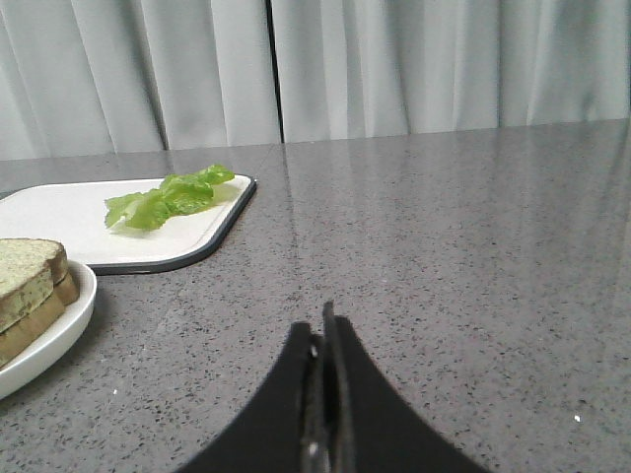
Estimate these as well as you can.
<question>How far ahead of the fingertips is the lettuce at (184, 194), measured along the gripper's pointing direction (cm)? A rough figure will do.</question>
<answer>38 cm</answer>
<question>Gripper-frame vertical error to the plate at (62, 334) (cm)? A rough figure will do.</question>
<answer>8 cm down</answer>
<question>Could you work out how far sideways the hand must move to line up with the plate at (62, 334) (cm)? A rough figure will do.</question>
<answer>14 cm left</answer>
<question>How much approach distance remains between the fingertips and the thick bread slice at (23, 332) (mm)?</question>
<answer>155 mm</answer>
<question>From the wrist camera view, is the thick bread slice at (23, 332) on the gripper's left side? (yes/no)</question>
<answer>yes</answer>
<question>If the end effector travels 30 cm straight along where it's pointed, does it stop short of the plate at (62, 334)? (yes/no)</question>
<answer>no</answer>
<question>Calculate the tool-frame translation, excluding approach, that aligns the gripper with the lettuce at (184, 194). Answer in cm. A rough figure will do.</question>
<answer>14 cm left, then 7 cm down</answer>
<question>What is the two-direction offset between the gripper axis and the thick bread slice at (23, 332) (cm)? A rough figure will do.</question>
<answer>18 cm left, then 9 cm down</answer>
